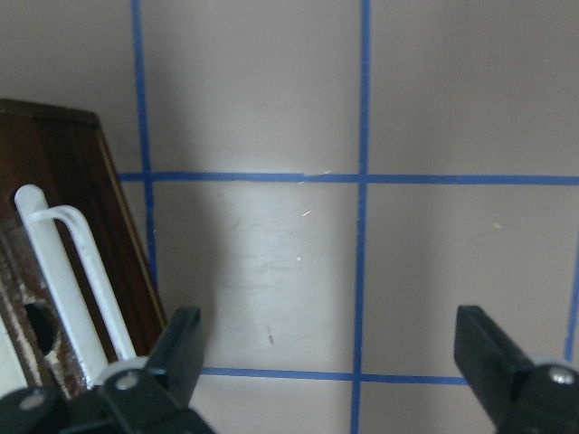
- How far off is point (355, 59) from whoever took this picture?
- About 0.436m
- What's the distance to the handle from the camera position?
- About 0.325m
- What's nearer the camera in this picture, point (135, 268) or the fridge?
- I can't answer that: there isn't a fridge in the photo.
